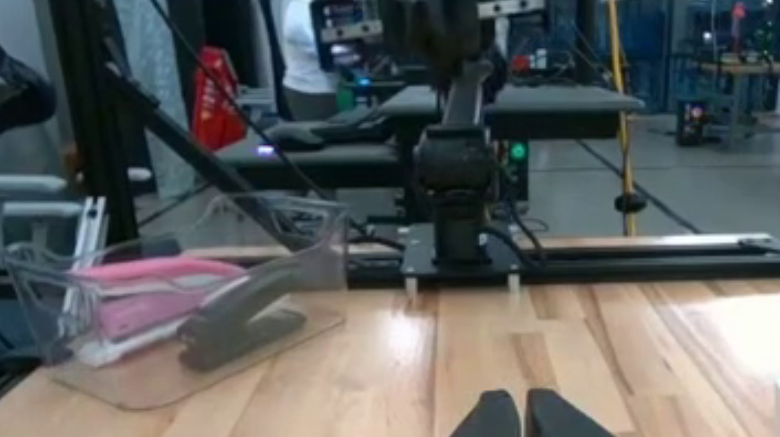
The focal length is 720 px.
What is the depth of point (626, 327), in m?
0.648
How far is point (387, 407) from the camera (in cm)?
51.9
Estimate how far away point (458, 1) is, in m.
0.512
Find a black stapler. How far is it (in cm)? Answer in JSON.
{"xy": [226, 329], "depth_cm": 60.0}
